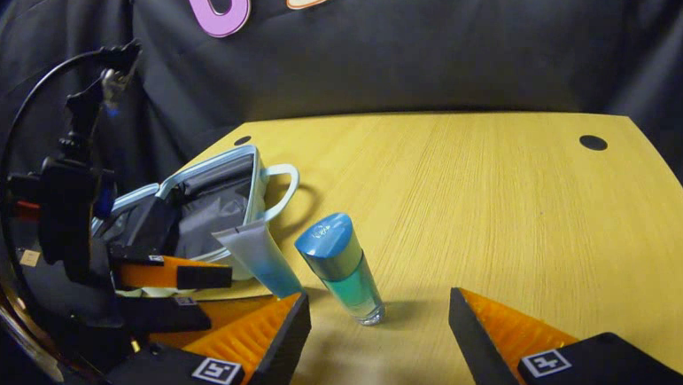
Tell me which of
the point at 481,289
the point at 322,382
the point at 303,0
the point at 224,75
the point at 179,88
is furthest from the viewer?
the point at 179,88

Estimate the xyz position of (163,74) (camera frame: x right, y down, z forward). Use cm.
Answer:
(-71.5, -49.5, 85.5)

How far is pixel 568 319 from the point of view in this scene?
17.9 cm

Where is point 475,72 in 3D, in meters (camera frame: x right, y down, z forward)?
(0.271, -0.281, 0.487)

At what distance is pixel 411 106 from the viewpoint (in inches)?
24.17

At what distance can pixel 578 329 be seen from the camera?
0.543 feet

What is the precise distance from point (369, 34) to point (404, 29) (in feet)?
0.256

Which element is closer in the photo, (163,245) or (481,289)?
(481,289)

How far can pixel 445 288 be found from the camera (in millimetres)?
268

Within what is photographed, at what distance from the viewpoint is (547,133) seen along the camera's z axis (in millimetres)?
419

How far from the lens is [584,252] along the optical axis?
0.739 ft

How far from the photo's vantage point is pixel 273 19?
1.861 feet

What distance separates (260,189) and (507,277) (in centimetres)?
38.9

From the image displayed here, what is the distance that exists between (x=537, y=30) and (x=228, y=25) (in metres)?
0.756

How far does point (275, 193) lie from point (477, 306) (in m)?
0.436

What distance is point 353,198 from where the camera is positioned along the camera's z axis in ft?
1.435

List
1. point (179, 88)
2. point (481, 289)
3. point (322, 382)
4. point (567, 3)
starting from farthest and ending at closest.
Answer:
point (179, 88), point (567, 3), point (481, 289), point (322, 382)

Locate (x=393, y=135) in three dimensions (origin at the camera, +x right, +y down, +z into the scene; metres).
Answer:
(0.107, -0.134, 0.566)

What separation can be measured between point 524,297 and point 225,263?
0.332 metres

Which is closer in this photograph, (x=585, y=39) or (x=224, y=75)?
(x=585, y=39)

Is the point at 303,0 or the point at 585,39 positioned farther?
the point at 303,0

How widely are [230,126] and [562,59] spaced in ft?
3.294

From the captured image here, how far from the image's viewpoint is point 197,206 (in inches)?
20.42
